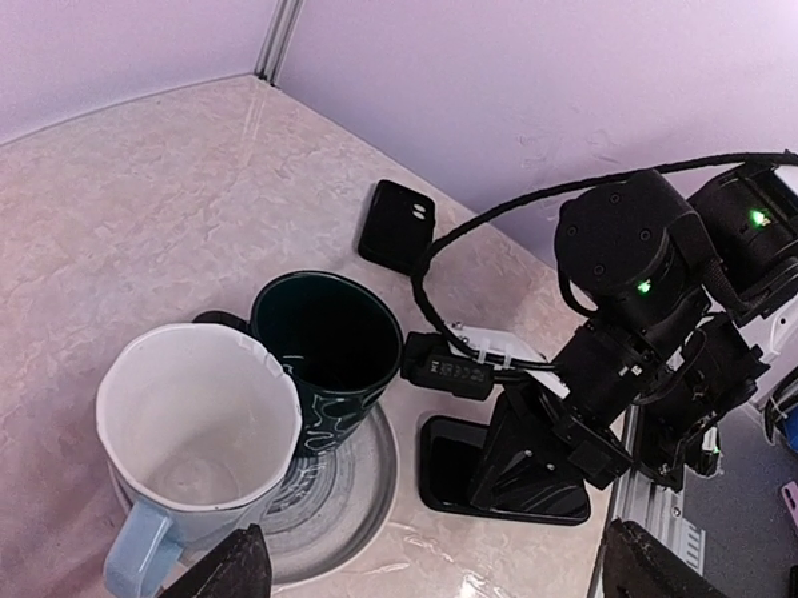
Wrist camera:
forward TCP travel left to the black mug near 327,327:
8 in.
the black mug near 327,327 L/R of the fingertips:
Left.
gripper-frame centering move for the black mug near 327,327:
Left by 3 in / down by 2 in.
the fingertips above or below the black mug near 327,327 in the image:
Below.
